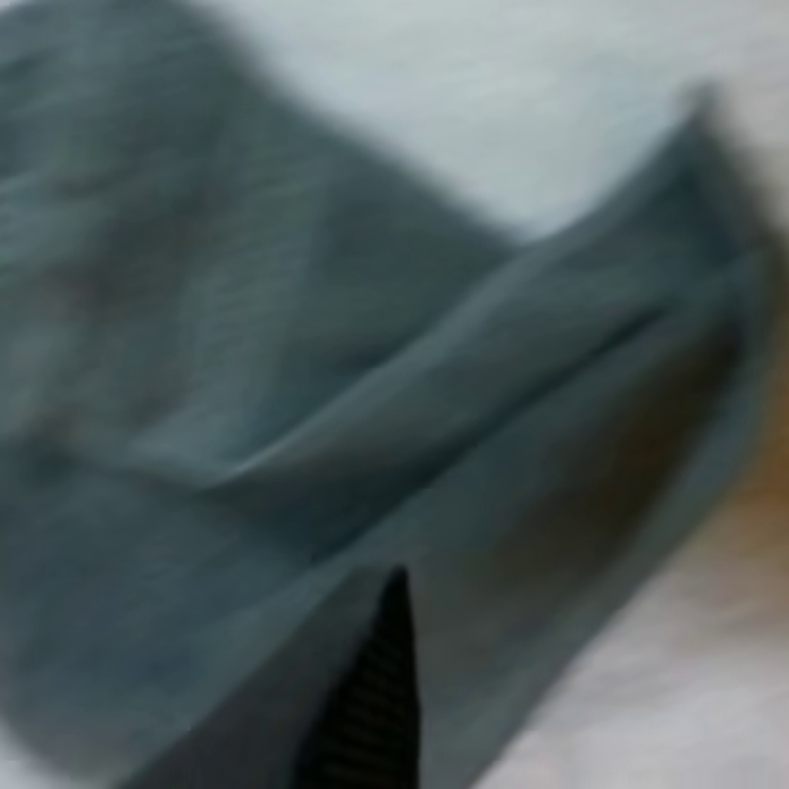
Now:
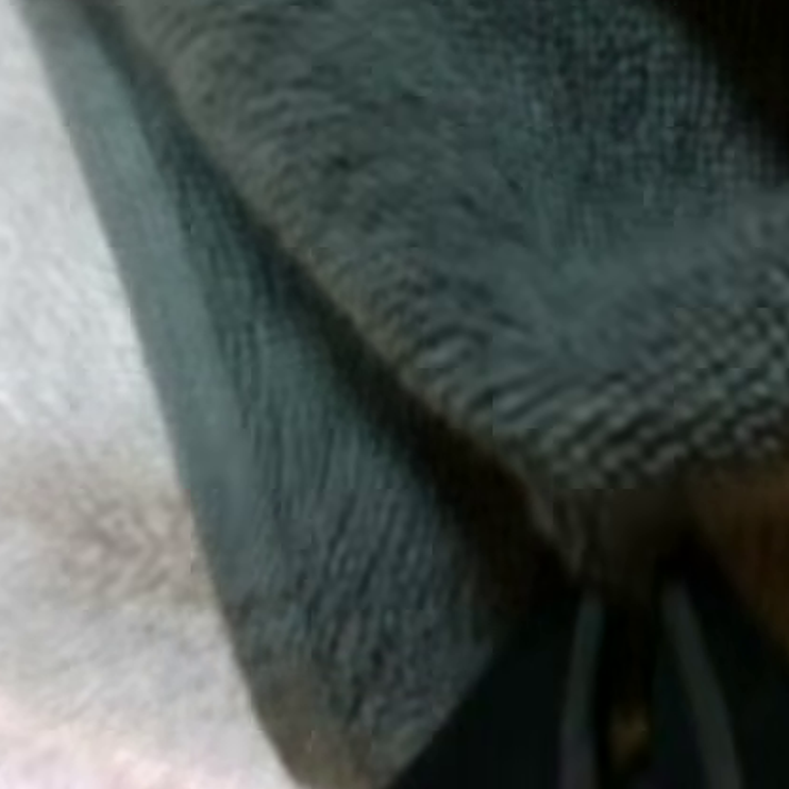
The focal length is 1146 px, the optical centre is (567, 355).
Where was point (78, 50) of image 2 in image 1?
out of view
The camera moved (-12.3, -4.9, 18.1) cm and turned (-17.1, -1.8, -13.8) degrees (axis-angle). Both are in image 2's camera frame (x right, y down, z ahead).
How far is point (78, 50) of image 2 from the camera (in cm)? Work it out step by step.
In image 1: out of view, so can't triangulate
Depth: about 17.4 cm
